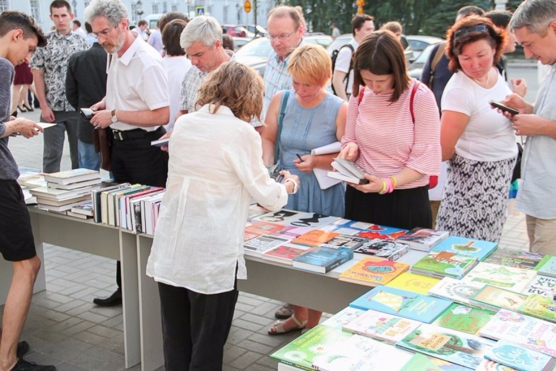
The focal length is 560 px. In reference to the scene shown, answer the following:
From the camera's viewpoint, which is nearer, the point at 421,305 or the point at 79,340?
the point at 421,305

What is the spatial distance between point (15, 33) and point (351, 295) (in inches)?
84.8

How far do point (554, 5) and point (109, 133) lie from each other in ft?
8.98

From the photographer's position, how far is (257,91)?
2299 millimetres

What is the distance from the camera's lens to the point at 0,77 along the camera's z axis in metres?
2.72

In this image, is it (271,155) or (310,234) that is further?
(271,155)

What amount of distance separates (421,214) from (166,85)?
6.00 feet

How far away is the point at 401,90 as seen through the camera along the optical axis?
2703mm

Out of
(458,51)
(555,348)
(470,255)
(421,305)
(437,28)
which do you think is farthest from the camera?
(437,28)

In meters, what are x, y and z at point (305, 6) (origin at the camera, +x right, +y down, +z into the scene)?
(1.38, -8.97, 28.28)

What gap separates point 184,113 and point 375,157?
1774 millimetres

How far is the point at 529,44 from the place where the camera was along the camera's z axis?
2.60 m

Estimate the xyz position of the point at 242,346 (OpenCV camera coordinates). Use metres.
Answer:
(-0.21, 0.98, 3.41)

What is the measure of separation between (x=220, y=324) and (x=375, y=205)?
110 cm

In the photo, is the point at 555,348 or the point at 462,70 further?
the point at 462,70

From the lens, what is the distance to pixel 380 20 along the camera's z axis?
27.0 metres

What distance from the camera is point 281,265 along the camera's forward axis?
8.05 ft

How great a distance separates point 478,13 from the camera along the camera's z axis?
14.5 ft

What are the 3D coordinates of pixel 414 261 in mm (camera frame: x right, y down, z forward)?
(582, 322, 2402)

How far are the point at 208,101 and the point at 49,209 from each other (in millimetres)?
1503

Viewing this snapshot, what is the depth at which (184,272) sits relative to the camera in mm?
2244

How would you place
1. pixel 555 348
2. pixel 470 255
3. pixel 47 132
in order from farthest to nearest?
pixel 47 132, pixel 470 255, pixel 555 348

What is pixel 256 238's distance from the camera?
268 cm
